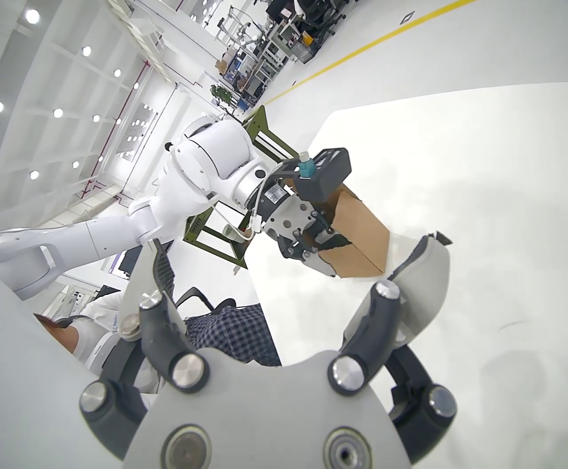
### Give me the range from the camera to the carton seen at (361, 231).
About 0.30m.

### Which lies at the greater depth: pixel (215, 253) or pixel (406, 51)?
Pixel (406, 51).

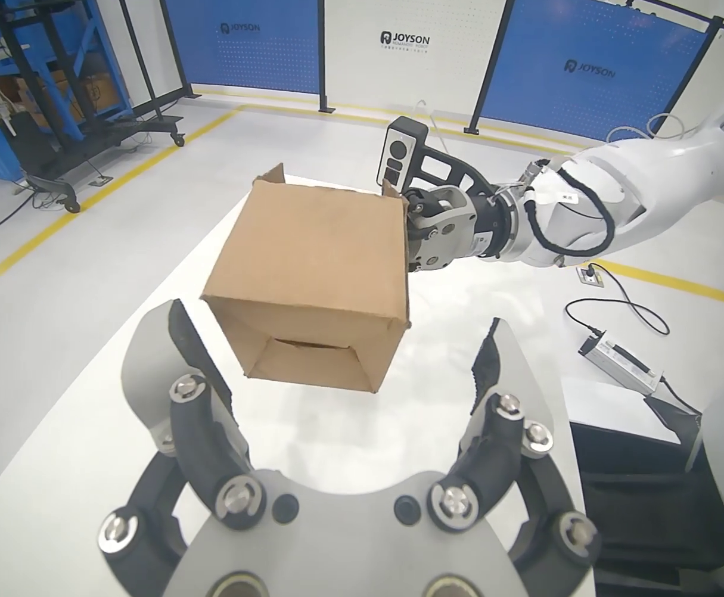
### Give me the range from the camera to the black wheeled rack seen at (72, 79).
About 1.65m.

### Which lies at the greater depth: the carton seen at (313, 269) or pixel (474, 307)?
Pixel (474, 307).

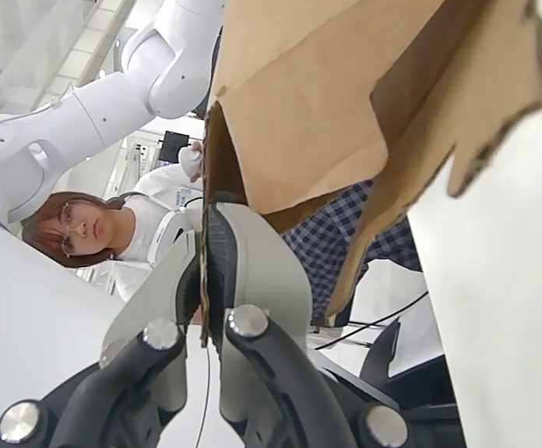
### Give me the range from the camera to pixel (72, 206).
About 0.79m.

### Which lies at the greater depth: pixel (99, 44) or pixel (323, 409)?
Pixel (99, 44).

